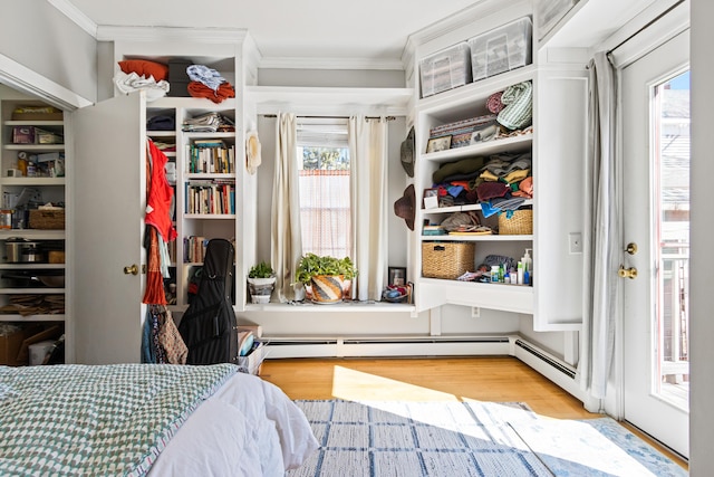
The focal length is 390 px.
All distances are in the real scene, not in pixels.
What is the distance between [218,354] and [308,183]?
1618 millimetres

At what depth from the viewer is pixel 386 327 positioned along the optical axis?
343 cm

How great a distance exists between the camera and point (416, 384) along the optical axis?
9.06ft

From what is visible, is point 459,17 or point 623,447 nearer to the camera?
point 623,447

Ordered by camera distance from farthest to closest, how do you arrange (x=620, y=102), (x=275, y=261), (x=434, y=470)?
(x=275, y=261)
(x=620, y=102)
(x=434, y=470)

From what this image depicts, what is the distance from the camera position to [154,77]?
9.64 feet

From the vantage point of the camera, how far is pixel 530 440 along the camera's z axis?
2.02 meters

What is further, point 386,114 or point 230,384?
point 386,114

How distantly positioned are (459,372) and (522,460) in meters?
1.17

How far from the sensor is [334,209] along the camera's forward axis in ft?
11.3

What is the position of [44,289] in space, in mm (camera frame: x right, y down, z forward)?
(-2215, 363, 2740)

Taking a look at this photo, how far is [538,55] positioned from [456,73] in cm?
57

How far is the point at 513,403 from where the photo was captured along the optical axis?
2.46 m

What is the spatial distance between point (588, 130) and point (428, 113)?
3.70 ft

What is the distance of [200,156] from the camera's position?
302cm

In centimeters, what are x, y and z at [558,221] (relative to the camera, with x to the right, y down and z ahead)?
(124, -10, 239)

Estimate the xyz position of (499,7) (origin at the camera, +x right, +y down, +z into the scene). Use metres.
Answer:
(0.93, -1.50, 2.52)

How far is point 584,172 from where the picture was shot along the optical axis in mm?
2357

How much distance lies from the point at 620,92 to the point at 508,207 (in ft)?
2.86

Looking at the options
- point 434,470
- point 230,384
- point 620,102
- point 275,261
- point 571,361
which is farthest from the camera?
point 275,261

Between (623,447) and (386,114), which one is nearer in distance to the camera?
(623,447)

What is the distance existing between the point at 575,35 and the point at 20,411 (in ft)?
9.36

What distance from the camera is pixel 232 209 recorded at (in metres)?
3.02
